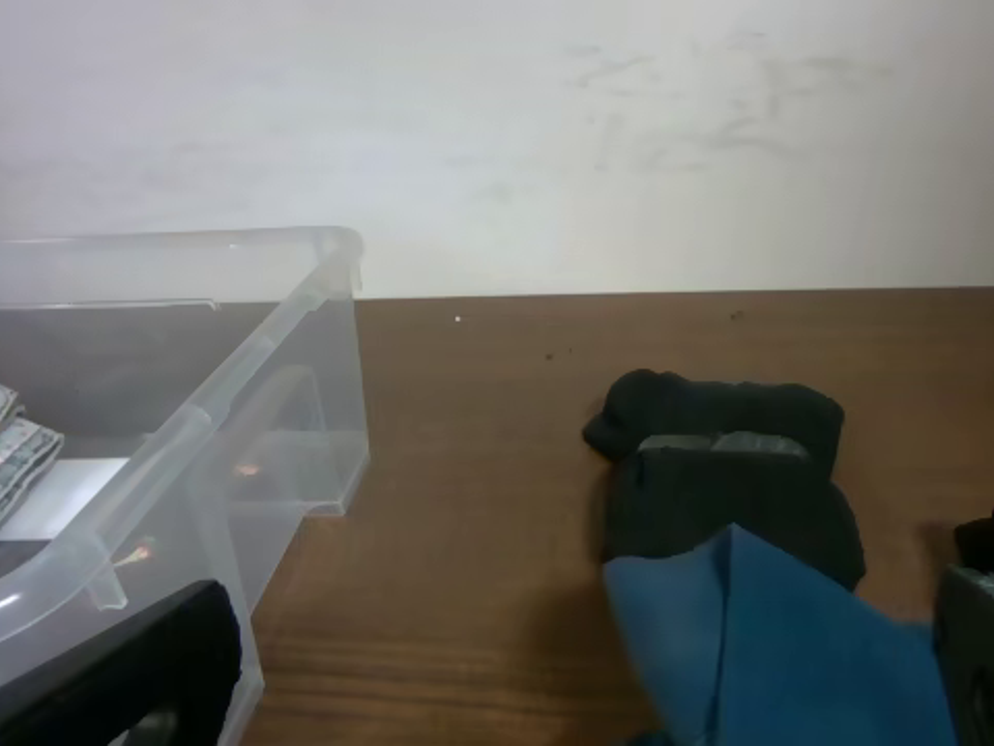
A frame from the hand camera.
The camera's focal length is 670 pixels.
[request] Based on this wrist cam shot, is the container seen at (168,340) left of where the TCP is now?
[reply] yep
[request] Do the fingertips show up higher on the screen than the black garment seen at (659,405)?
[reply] Nope.
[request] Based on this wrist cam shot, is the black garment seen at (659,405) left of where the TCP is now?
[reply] nope
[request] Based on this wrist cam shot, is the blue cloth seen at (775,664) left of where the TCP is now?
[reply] nope
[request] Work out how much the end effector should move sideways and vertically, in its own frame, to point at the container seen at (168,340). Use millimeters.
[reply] It's 241 mm to the left and 83 mm down in the gripper's frame.
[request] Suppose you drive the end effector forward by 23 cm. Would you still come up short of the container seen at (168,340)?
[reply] yep
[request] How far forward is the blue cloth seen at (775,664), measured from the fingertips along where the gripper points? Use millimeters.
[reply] 74 mm more.
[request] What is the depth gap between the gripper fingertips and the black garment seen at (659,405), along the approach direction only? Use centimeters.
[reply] Looks like 28.7 cm.
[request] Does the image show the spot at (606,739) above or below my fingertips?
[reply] The spot at (606,739) appears below the fingertips in the image.
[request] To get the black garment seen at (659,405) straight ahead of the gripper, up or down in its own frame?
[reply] Shift down.
